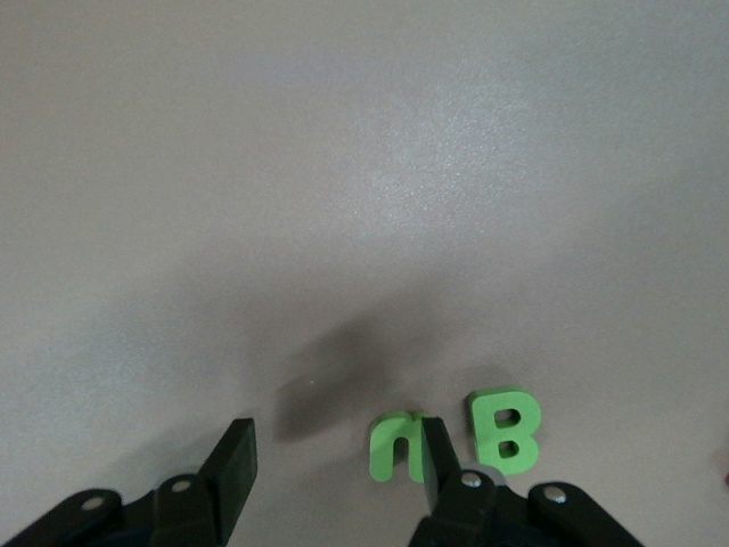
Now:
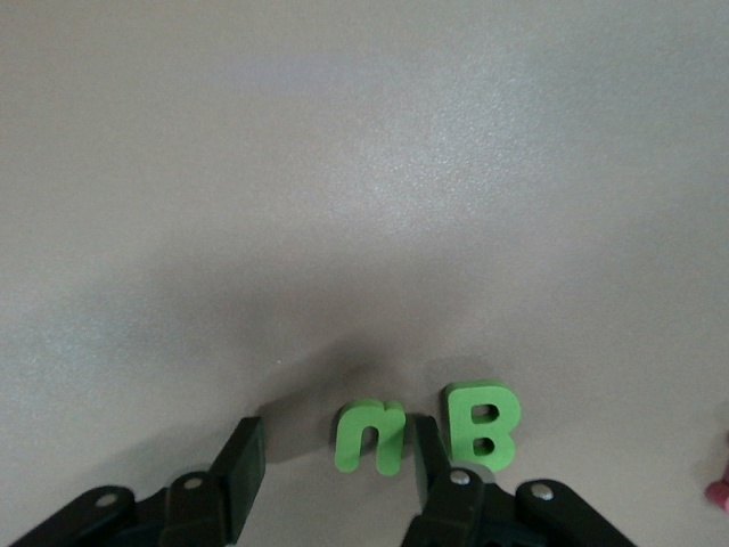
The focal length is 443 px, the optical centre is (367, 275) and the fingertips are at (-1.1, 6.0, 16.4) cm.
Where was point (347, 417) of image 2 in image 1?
[379, 430]
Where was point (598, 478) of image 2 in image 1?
[620, 472]
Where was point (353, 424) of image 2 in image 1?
[385, 436]
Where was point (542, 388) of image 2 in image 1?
[560, 390]
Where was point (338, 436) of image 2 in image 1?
[372, 448]
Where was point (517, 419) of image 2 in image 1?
[538, 422]
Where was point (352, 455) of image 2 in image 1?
[386, 465]
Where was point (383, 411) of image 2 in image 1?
[411, 422]
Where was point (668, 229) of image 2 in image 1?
[666, 232]
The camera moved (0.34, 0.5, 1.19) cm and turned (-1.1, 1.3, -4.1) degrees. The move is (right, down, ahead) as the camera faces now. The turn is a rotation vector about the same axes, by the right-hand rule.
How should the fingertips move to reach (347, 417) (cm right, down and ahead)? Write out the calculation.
In image 1: (379, 430)
Lens distortion: small
With the camera's turn undone = (379, 430) rotated by (1.1, -1.3, 4.1) degrees = (358, 421)
Disparity in x = 358 - 347 = 11 px
Pixels from centre = 358 - 367 = -9 px
Depth = (focal length * move right - pixels from centre * move ahead) / disparity = (443 * 0.34 - (-9) * 1.19) / 11 = (150.62 - (-10.71)) / 11 = 161.33 / 11 = 14.7 cm
Right of the camera = (x - centre x) * depth / focal length = (347 - 367) * 14.7 / 443 = -0.7 cm
Down from the camera = (y - centre y) * depth / focal length = (417 - 275) * 14.7 / 443 = 4.7 cm
From the fingertips = (right, down, depth) - fingertips = (-0.7, 4.7, 14.7) - (-1.1, 6.0, 16.4) = (0.4, -1.3, -1.7) cm
Is that point where the fingertips would close? maybe
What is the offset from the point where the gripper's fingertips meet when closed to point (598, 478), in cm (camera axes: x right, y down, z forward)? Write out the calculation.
In image 1: (620, 472)
Lens distortion: small
With the camera's turn undone = (620, 472) rotated by (1.1, -1.3, 4.1) degrees = (591, 476)
Disparity in x = 591 - 598 = -7 px, too small to triangulate
Estimated depth ≈ 16.0 cm
Right of the camera ≈ 8.5 cm
Down from the camera ≈ 7.4 cm
From the fingertips = (right, down, depth) - fingertips = (8.5, 7.4, 16.0) - (-1.1, 6.0, 16.4) = (9.6, 1.4, -0.4) cm
Is that point where the fingertips would close? no
